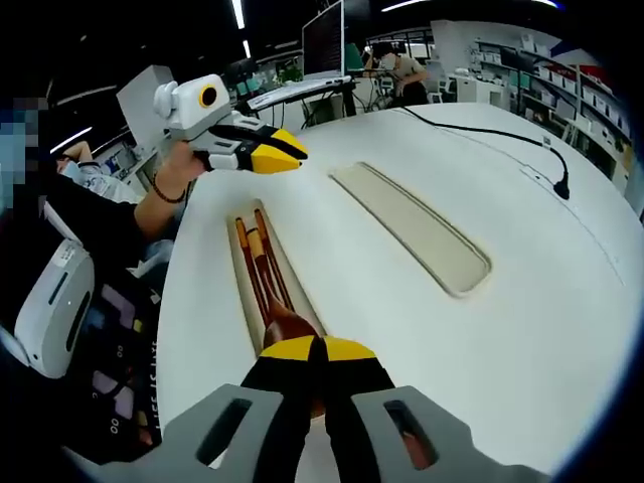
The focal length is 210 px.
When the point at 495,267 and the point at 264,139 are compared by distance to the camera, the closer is the point at 495,267.
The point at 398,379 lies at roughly 109 mm from the camera.
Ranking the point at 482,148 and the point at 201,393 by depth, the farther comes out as the point at 482,148.
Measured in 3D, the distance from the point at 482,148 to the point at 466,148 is 43 mm.
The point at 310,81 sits 519 mm from the camera.
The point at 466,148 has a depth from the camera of 291 mm.
